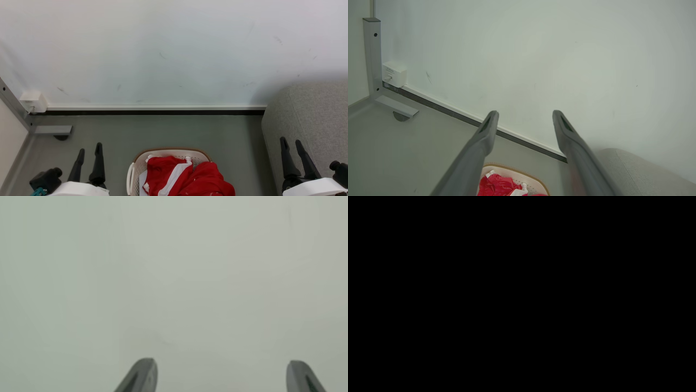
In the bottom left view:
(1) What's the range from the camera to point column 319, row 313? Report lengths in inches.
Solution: 22.4 inches
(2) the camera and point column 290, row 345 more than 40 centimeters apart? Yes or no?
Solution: yes
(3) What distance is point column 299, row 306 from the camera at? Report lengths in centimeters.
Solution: 57.4 centimeters
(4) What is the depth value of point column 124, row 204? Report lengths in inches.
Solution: 23.5 inches
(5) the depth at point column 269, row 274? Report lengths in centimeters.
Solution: 56.9 centimeters
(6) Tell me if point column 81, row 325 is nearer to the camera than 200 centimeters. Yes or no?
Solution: yes
